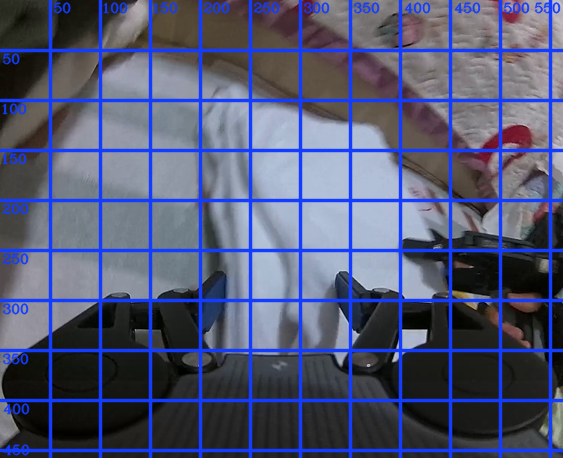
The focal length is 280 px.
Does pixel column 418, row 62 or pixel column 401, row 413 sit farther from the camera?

pixel column 418, row 62

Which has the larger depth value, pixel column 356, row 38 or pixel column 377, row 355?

pixel column 356, row 38

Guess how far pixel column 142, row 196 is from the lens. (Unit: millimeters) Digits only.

188

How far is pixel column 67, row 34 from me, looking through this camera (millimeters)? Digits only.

123

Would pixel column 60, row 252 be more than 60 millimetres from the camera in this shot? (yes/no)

Yes

